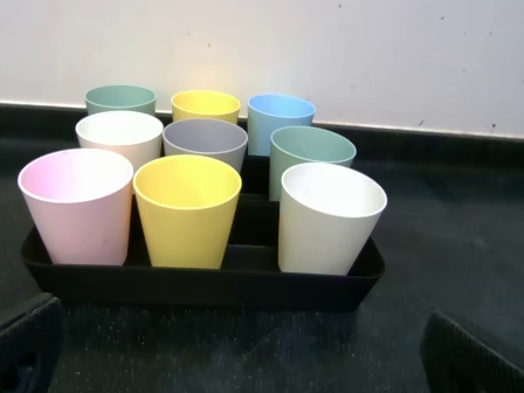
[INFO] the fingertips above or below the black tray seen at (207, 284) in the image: below
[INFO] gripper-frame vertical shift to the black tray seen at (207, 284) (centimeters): 9.2 down
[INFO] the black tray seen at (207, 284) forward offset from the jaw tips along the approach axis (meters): 0.143
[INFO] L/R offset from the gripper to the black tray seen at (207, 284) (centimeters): 2.0 left
